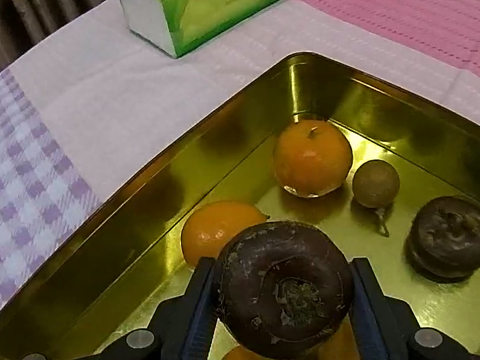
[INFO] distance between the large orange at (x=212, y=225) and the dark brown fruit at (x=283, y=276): 7 cm.
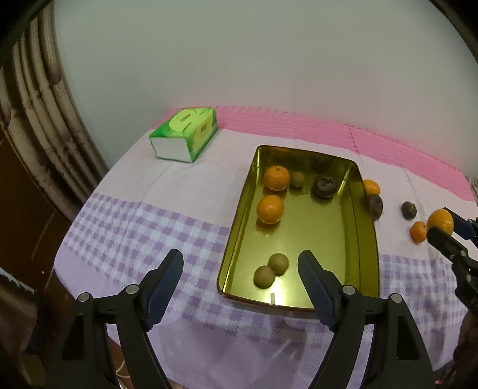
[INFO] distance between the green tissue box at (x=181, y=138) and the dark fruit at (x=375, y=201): 37 cm.
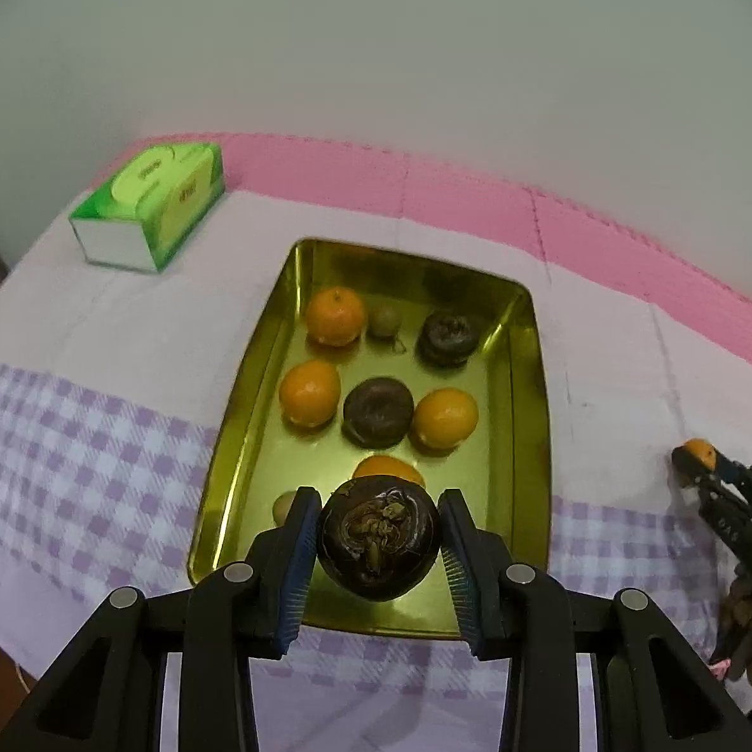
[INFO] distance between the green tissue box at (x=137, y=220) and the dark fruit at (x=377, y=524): 31 cm.
